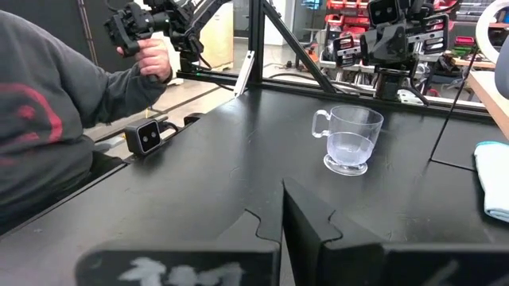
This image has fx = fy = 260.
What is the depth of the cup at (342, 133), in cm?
39.8
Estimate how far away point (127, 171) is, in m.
0.366
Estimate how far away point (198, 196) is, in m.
0.327
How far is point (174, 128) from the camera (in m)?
0.481
